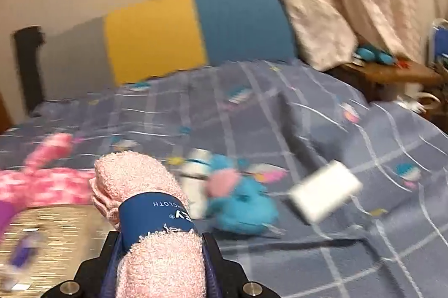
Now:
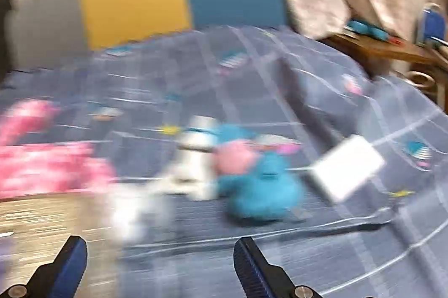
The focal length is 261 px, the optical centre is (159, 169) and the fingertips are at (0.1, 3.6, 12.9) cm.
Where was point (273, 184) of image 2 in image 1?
[246, 204]
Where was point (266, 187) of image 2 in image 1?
[240, 207]
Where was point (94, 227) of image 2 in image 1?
[105, 231]
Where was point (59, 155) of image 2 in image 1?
[81, 178]
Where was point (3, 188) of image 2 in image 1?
[33, 200]
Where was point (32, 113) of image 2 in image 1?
[59, 142]
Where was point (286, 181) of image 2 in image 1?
[260, 202]
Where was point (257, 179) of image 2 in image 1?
[235, 201]
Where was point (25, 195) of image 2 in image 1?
[50, 205]
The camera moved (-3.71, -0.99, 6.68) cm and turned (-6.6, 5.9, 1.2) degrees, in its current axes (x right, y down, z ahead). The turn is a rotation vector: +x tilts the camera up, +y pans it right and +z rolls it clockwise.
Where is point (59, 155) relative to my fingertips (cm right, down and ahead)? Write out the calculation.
In image 1: (81, 178)
Lens distortion: too large to triangulate
Depth by eye ≈ 26.2 cm
Right of the camera ≈ -10.5 cm
Down from the camera ≈ -1.5 cm
Offset = (right, down, depth) - fingertips = (-10.5, -1.5, 26.2) - (0.1, 3.6, 12.9) = (-10.6, -5.1, 13.3) cm
Between the fingers? no
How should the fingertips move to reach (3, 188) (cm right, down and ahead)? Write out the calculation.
In image 1: (33, 200)
Lens distortion: large, but it mostly cancels out here
Corrected for the turn = (33, 200) rotated by (6.6, -5.9, -1.2) degrees = (0, 174)
Parallax in y = 174 - 188 = -14 px
Pixels from centre = 174 - 169 = 5 px
Depth = (focal length * move down - pixels from centre * move ahead) / parallax = (261 * (-0.99) - 5 * 6.68) / (-14) = (-258.39 - 33.4) / (-14) = -291.79 / (-14) = 20.8 cm
Right of the camera ≈ -14.3 cm
Down from the camera ≈ 1.7 cm
Offset = (right, down, depth) - fingertips = (-14.3, 1.7, 20.8) - (0.1, 3.6, 12.9) = (-14.4, -1.9, 7.9) cm
Between the fingers? no
